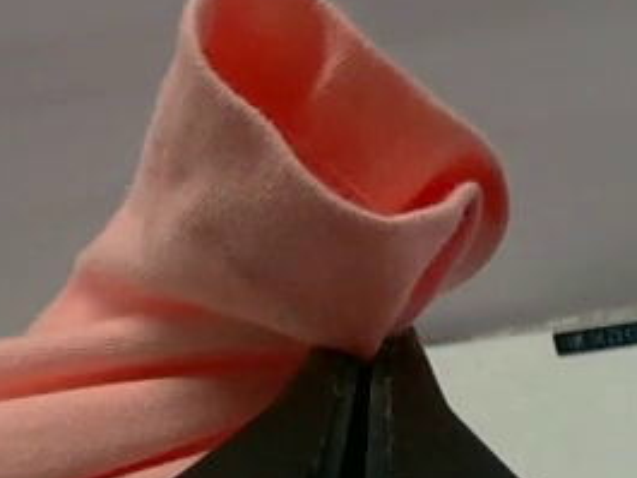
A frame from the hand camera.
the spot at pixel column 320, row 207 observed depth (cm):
11.9
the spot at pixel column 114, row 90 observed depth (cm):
78.5
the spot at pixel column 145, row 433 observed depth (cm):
13.3
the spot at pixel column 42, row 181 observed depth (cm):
83.9
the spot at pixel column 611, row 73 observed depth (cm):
77.0
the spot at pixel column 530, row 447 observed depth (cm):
80.8
